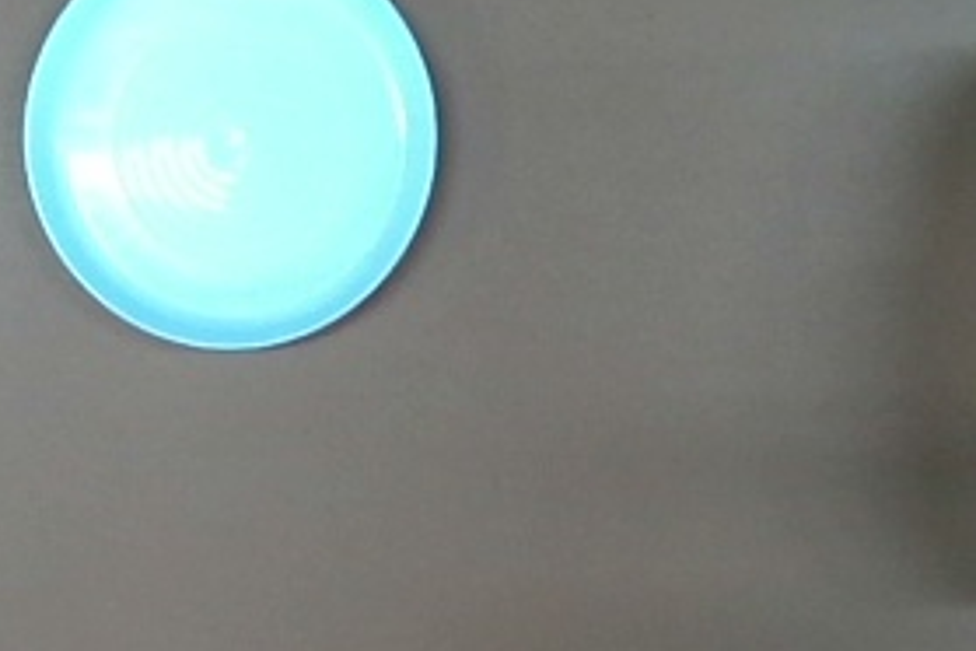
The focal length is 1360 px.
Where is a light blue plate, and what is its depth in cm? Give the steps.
Location: (232, 124)
Endpoints: (26, 136), (435, 136)
Size in the image = 435 - 26 = 409 px
Real size ≈ 18.4 cm
Depth = focal length × real size / size in the image = 1360 × 18.4 / 409 = 61.2 cm
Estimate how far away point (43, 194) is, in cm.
61.2
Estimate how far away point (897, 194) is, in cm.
61.7
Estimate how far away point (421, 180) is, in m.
0.609
